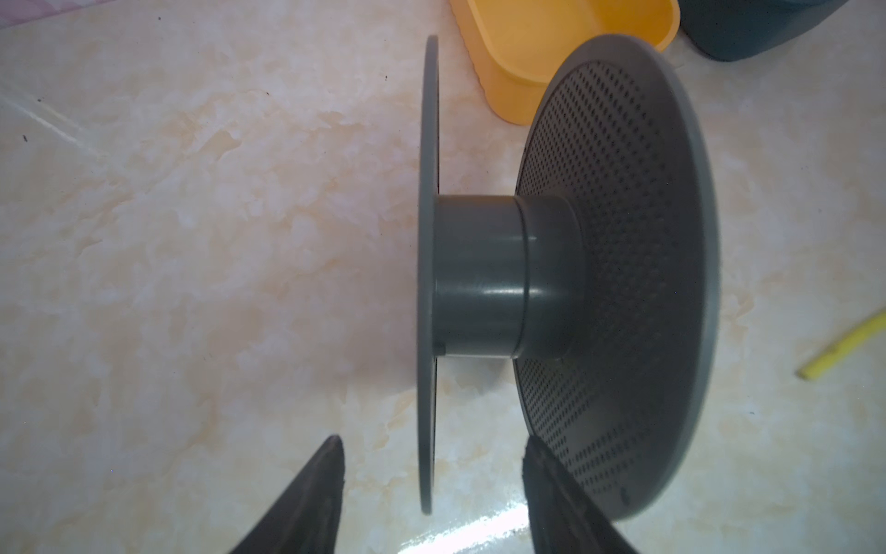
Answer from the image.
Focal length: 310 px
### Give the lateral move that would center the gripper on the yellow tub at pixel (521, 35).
10.1 cm to the right, more or less.

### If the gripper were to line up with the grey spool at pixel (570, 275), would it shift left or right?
Right, that's it.

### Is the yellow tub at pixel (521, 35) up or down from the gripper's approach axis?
It's up in the gripper's frame.

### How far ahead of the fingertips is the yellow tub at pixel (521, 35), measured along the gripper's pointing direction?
33.7 cm or so.

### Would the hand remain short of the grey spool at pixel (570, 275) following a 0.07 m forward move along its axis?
No

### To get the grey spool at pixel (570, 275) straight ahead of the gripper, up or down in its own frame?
It's up in the gripper's frame.

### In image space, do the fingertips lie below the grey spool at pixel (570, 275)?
Yes.

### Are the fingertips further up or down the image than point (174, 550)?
In the image, the fingertips appear further up.

